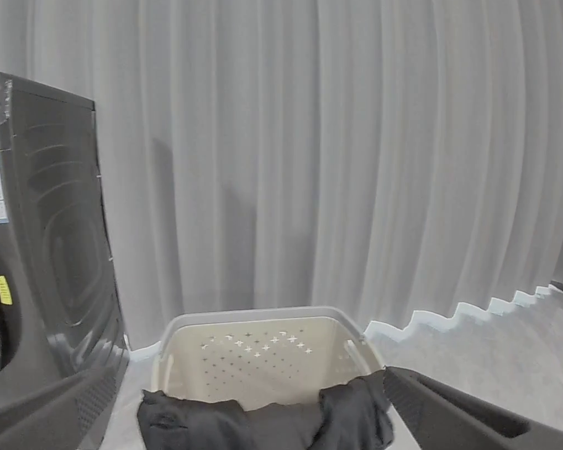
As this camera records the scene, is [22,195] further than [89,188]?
No

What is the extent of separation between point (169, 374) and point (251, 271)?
457 millimetres

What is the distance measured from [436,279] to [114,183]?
1219mm

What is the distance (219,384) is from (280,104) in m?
0.780

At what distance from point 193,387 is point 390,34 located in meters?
1.124

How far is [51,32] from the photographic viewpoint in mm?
588

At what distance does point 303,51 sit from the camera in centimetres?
77.1

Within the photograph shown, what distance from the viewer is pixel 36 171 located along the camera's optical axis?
0.404 metres

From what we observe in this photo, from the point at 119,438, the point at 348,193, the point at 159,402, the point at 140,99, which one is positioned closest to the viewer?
the point at 159,402

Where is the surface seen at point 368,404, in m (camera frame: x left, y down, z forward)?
(-0.133, 0.261, 0.377)

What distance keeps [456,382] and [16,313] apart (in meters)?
1.208

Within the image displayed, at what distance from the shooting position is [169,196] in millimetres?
797

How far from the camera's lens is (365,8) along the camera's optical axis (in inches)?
29.84

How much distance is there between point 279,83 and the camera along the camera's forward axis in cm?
78.7

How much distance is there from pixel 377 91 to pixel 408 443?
0.996m

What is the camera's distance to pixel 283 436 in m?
0.363

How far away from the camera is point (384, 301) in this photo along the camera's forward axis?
3.554 ft

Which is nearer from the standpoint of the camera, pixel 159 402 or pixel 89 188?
pixel 159 402

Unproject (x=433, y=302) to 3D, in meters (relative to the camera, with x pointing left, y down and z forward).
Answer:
(-0.655, 0.325, 1.151)

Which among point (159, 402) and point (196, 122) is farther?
point (196, 122)

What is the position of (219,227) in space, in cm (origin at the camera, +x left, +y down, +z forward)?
(19.8, 0.7, 90.3)

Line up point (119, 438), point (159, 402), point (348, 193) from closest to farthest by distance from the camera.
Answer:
point (159, 402) → point (119, 438) → point (348, 193)

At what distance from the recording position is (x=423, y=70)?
0.848 metres
